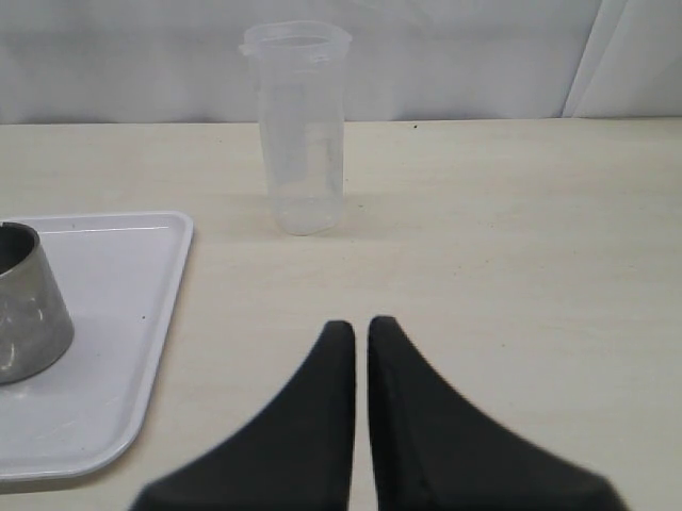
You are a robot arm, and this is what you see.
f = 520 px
Please tell me the depth of the point at (183, 72) as seen from the camera. A rough figure will do. Don't use digits. Answer: sixty-nine centimetres
What depth does the camera see the point at (180, 168) at? A rough figure will do. Don't use digits. Answer: sixty-one centimetres
At what distance from the camera does the tray appear? A rough figure will do. Don't use digits. Don't guess: give missing if it isn't shown. Answer: thirty-six centimetres
